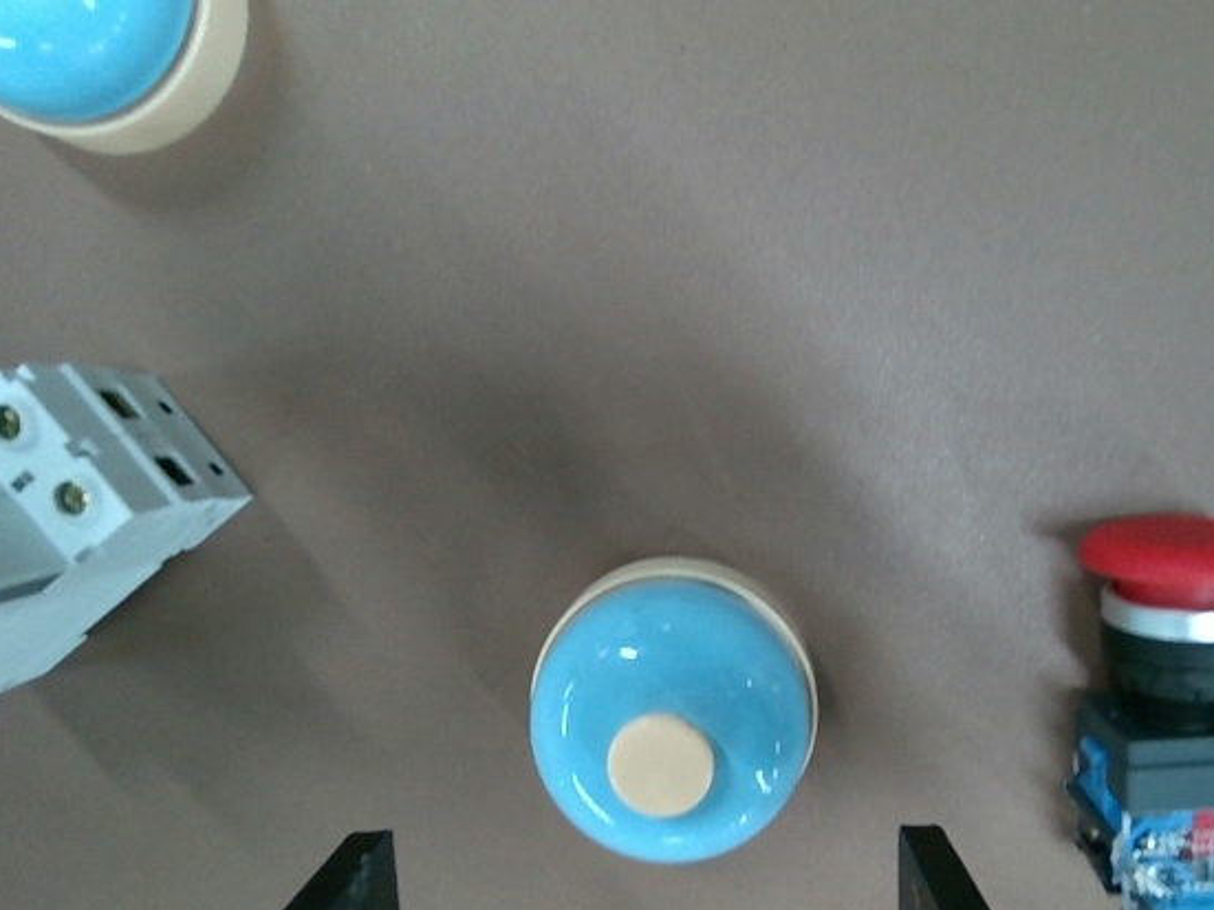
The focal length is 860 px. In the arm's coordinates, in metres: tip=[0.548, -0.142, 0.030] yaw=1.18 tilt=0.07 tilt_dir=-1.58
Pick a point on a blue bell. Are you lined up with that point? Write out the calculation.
Blue bell: pixel (675, 706)
Where the gripper would land: (648, 839)
Error right in the image ≈ 0.005 m
Error up in the image ≈ 0.027 m
Image right, in the arm's axes = (cos(yaw), sin(yaw)) = (cos(1.18), sin(1.18)) = (0.381, 0.925)
Image up, in the arm's axes = (-sin(yaw), cos(yaw)) = (-0.925, 0.381)
Move = error right * image right + error up * image up = 0.005 * (0.381, 0.925) + 0.027 * (-0.925, 0.381) = (-0.023, 0.015) m
Goal = tip + move = (0.548, -0.142) + (-0.023, 0.015) = (0.525, -0.127) m
Length of the move = sqrt((-0.023)^2 + 0.015^2) = 0.027 m
Lined up (within 0.02 m)? 0.027 >= 0.02, so no
